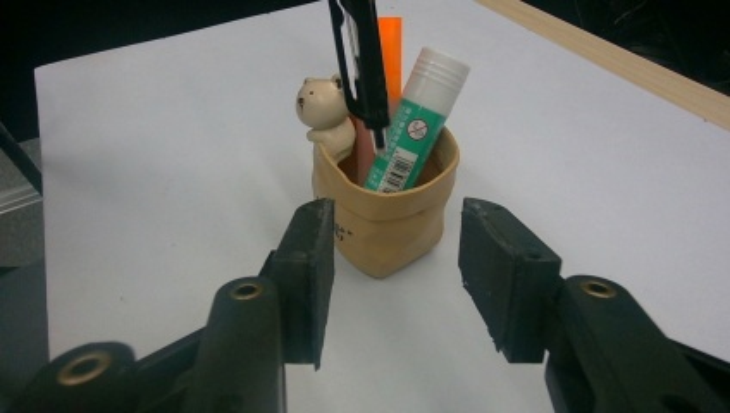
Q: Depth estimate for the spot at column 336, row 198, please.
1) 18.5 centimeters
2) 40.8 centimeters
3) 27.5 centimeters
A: 1
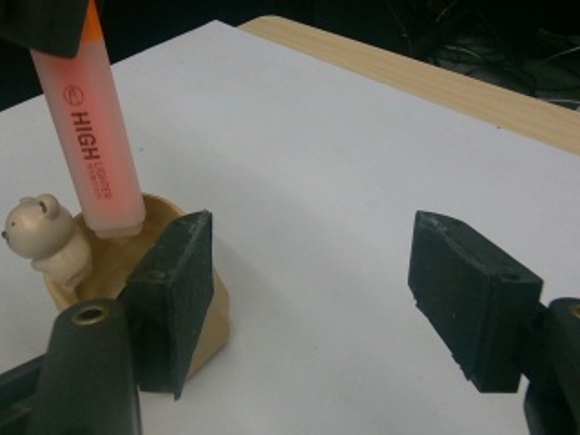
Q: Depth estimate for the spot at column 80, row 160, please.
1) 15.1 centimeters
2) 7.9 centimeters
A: 1
